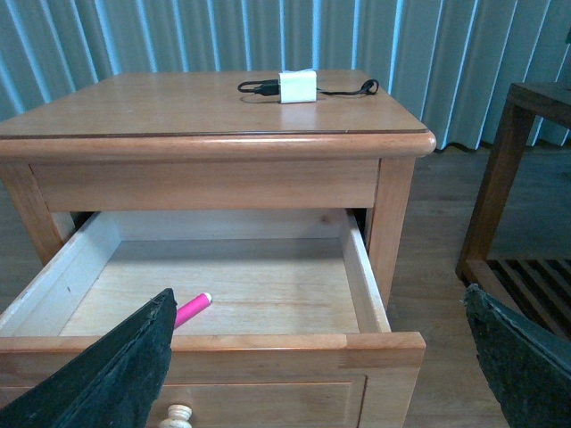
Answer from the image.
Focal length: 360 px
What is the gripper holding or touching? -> Nothing clearly visible
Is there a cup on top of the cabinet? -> No, there is no cup on top of the cabinet.
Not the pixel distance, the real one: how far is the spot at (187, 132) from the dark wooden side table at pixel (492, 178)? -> About 26.9 in.
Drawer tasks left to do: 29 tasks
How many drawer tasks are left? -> 29 tasks
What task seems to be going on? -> The gripper seems to be putting a pink object into a drawer or taking it out.
